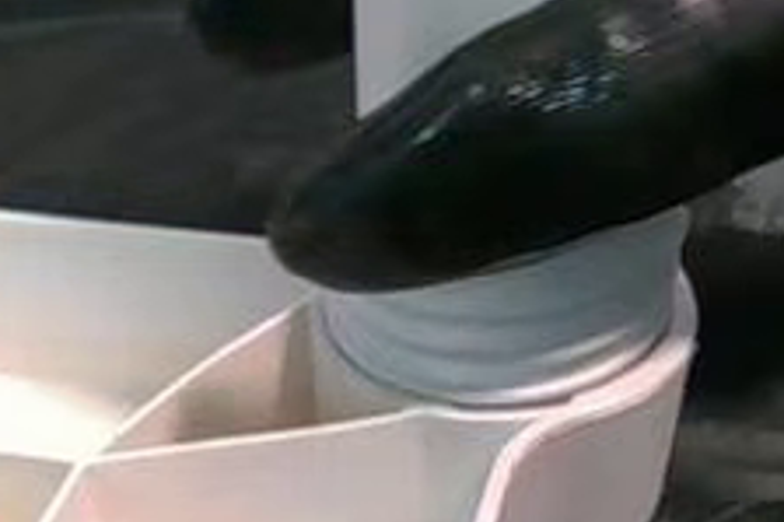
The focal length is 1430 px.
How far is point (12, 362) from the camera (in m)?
0.231
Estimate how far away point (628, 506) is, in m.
0.197
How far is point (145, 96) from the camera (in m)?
0.298
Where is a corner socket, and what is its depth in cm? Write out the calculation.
Pixel: (505, 362)
Edge pixels: (334, 362), (674, 293)
Span in the image = sqrt((674 - 334)^2 + (362 - 293)^2) = 347 px
Actual span ≈ 4.6 cm
Distance = focal length * actual span / span in the image = 1430 * 4.6 / 347 = 19.0 cm
